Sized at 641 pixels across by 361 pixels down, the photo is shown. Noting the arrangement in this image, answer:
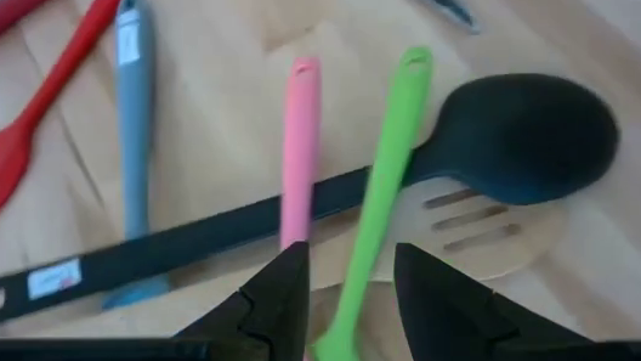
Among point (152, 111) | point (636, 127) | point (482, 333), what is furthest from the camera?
point (152, 111)

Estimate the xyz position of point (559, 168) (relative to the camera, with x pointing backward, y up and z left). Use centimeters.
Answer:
(-18.2, 0.6, -11.0)

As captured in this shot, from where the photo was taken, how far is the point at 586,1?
0.229 metres

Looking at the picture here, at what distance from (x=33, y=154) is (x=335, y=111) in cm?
19.3

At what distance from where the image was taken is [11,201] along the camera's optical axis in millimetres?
239

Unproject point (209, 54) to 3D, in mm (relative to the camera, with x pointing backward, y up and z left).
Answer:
(-251, 80, 71)

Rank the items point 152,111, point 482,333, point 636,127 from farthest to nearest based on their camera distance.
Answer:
point 152,111
point 636,127
point 482,333

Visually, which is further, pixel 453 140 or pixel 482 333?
pixel 453 140

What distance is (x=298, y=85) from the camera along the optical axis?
19.4 cm

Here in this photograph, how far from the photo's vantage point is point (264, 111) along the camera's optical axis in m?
0.235

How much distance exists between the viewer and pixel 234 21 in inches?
10.04

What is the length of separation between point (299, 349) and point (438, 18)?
0.710ft

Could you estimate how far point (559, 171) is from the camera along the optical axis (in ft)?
0.593

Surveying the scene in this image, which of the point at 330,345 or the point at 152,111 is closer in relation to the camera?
the point at 330,345

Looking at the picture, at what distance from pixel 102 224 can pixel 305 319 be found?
7.18 inches

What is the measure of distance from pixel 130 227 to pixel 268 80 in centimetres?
11.5

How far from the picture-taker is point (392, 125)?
0.183m

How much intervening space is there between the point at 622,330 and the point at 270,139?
20.0 cm

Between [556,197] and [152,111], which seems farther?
[152,111]

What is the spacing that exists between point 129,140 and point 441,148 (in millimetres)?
171

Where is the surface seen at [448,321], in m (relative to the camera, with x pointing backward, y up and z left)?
(-0.072, -0.026, -0.024)

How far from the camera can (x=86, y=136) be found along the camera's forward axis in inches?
9.64

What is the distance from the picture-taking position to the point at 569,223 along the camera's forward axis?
19.6cm
